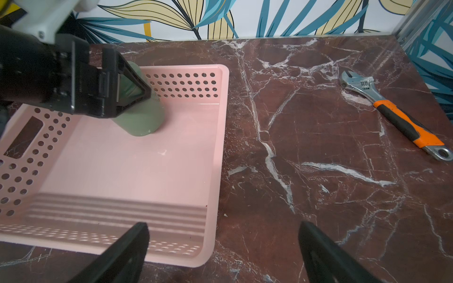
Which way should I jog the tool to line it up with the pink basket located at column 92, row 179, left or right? It's left for the pink basket located at column 92, row 179.
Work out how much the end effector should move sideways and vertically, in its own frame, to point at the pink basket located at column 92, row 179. It's 232 mm left and 96 mm down in the gripper's frame.
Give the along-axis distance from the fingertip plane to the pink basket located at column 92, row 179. About 157 mm.
